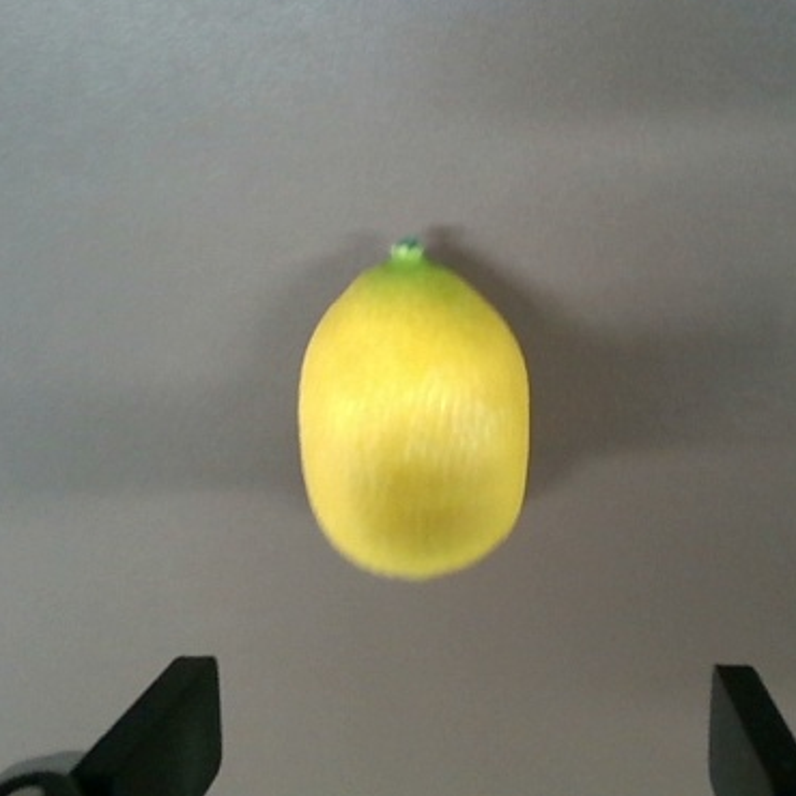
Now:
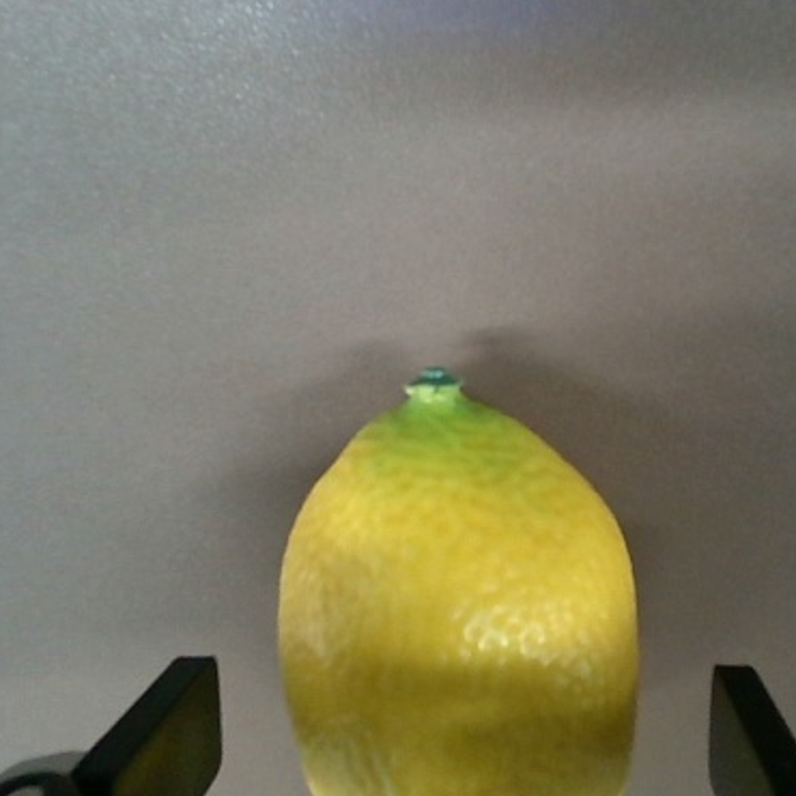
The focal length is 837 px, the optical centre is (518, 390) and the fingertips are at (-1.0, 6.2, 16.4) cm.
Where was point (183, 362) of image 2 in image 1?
[225, 237]
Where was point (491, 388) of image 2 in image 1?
[445, 264]
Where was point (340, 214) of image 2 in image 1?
[350, 141]
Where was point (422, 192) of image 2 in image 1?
[413, 130]
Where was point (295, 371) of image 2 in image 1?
[304, 247]
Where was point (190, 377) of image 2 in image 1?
[222, 249]
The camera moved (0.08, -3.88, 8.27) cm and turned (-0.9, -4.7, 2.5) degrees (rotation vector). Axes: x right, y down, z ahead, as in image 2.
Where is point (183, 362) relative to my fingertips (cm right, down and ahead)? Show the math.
In image 1: (225, 237)
Lens distortion: small
Without the rotation = (225, 237) rotated by (0.9, 4.7, -2.5) degrees = (293, 239)
Shift in y = 239 − 362 = -123 px
Pixels from centre = 239 − 390 = -151 px
Depth = (focal length × move down − pixels from centre × move ahead) / shift = (837 × (-3.88) − (-151) × 8.27) / (-123) = (-3247.56 − (-1248.77)) / (-123) = -1998.79 / (-123) = 16.3 cm
Right of the camera = (x − centre x) × depth / focal length = (183 − 518) × 16.3 / 837 = -6.5 cm
Down from the camera = (y − centre y) × depth / focal length = (362 − 390) × 16.3 / 837 = -0.5 cm
Offset = (right, down, depth) − fingertips = (-6.5, -0.5, 16.3) − (-1.0, 6.2, 16.4) = (-5.5, -6.7, -0.1) cm
Is that point where the fingertips would close? no
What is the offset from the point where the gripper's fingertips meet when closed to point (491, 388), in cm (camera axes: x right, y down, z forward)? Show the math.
In image 1: (445, 264)
Lens distortion: small
Without the rotation = (445, 264) rotated by (0.9, 4.7, -2.5) degrees = (508, 253)
Shift in y = 253 − 388 = -135 px
Pixels from centre = 253 − 390 = -137 px
Depth = (focal length × move down − pixels from centre × move ahead) / shift = (837 × (-3.88) − (-137) × 8.27) / (-135) = (-3247.56 − (-1132.99)) / (-135) = -2114.57 / (-135) = 15.7 cm
Right of the camera = (x − centre x) × depth / focal length = (491 − 518) × 15.7 / 837 = -0.5 cm
Down from the camera = (y − centre y) × depth / focal length = (388 − 390) × 15.7 / 837 = 0.0 cm
Offset = (right, down, depth) − fingertips = (-0.5, 0.0, 15.7) − (-1.0, 6.2, 16.4) = (0.5, -6.2, -0.7) cm
Is that point where the fingertips would close? no
